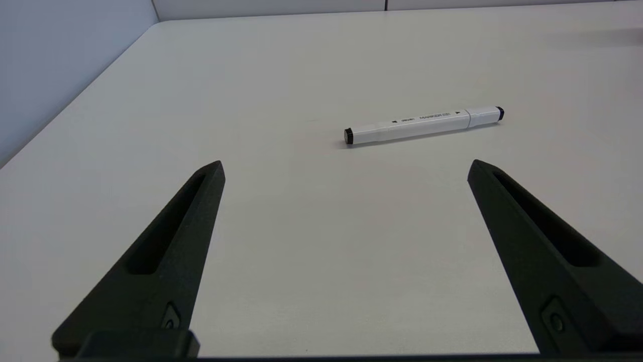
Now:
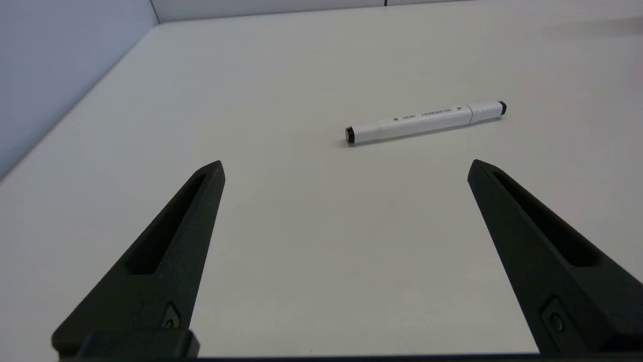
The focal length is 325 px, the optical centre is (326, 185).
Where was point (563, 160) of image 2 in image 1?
[560, 165]
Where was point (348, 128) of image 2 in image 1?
[347, 130]
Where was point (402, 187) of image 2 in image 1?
[401, 190]
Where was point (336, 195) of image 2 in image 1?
[335, 197]
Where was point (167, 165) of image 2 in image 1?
[165, 163]
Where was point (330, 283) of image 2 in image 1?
[329, 284]
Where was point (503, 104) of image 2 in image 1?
[501, 110]
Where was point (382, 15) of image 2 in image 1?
[384, 19]
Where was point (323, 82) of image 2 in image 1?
[323, 84]
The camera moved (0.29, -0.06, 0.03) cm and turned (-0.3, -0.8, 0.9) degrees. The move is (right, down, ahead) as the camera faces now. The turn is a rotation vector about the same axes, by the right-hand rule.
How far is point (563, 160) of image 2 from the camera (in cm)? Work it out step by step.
Match in image 1: (560, 165)
Lens distortion: small
With the camera's turn undone = (560, 165) rotated by (0.3, 0.8, -0.9) degrees = (567, 159)
Disparity in x = 567 - 563 = 4 px, too small to triangulate
Depth by eye ≈ 26.1 cm
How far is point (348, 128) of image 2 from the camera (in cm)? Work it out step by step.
Match in image 1: (347, 130)
Lens distortion: small
With the camera's turn undone = (347, 130) rotated by (0.3, 0.8, -0.9) degrees = (351, 128)
Disparity in x = 351 - 348 = 3 px, too small to triangulate
Depth by eye ≈ 28.7 cm
